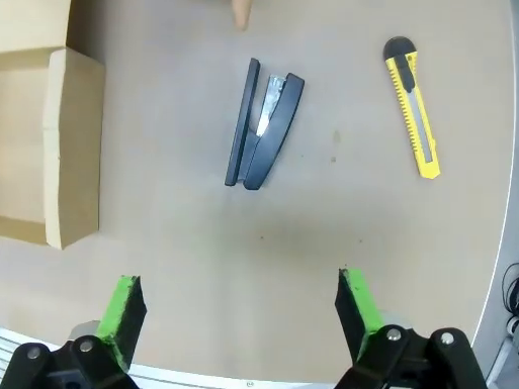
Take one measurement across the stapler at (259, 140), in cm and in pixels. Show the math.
True span ≈ 10.9 cm
Edge pixels: (248, 189), (276, 75)
Span in pixels = √((276 - 248)² + (189 - 75)²) = 117 px
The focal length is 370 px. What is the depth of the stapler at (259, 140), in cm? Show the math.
Distance = focal length · true span / span in pixels = 370 · 10.9 / 117 = 34.5 cm
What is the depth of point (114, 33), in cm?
36.2
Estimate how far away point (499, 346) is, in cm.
103.2
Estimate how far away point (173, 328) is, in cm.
38.9
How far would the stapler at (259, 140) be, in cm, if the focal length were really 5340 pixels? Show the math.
Distance = focal length · true span / span in pixels = 5340 · 10.9 / 117 = 497.5 cm
